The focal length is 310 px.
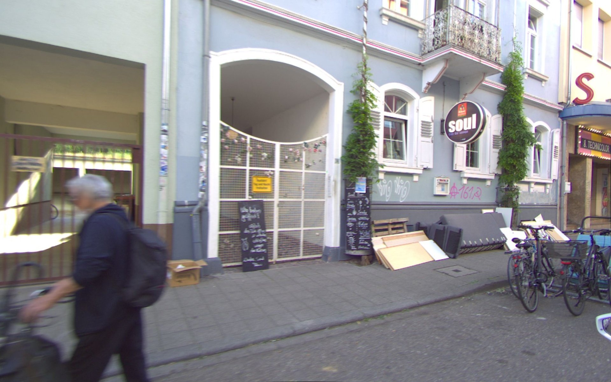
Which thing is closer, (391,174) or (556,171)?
(391,174)

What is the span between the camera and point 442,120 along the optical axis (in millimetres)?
8074

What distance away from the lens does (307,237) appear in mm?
7514

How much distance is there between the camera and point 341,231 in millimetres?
6626

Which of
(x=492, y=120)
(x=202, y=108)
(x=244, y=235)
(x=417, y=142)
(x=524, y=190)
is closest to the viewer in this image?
(x=202, y=108)

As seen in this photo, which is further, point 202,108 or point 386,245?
point 386,245

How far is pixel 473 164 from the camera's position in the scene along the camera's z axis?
940cm

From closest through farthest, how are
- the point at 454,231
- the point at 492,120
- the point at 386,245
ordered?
1. the point at 386,245
2. the point at 454,231
3. the point at 492,120

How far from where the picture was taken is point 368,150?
22.1 feet

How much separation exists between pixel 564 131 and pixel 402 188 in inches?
340

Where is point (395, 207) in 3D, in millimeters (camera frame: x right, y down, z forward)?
(2046, 313, 7359)

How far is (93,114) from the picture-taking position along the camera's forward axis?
8691mm

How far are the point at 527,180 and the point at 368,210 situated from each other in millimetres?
7101

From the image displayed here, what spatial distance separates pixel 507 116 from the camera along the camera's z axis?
9.42 metres

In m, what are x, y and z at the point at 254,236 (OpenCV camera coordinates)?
(-0.97, 0.75, 5.73)

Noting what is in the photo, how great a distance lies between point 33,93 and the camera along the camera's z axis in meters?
7.52

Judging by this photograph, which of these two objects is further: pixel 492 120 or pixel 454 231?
pixel 492 120

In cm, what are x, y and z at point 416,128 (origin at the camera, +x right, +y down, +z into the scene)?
(268, -154, 774)

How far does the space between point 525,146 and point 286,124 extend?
814 centimetres

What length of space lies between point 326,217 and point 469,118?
4.15 m

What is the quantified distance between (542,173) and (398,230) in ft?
24.4

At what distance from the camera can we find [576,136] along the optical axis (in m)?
12.1

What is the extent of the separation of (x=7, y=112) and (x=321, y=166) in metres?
7.91
